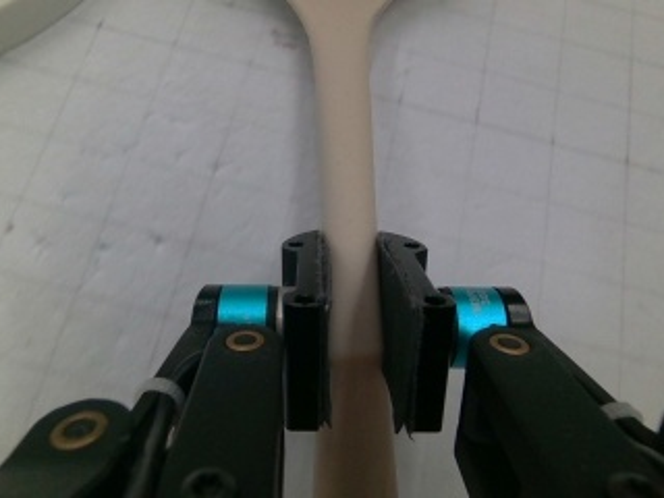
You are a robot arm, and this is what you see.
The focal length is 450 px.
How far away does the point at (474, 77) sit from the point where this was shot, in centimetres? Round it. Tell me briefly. From the lens, the point at (474, 77) is about 14 centimetres away.
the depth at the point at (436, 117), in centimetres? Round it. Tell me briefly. The distance between the lens and the point at (436, 117) is 14 centimetres.
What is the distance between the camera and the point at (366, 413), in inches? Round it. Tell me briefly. The z-distance from the camera to the point at (366, 413) is 3 inches.
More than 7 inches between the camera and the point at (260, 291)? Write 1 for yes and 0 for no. 0
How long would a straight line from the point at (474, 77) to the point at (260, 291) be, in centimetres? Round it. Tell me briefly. The distance of the point at (474, 77) from the point at (260, 291) is about 11 centimetres.
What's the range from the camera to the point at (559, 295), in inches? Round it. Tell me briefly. The camera sees the point at (559, 295) at a depth of 5 inches.
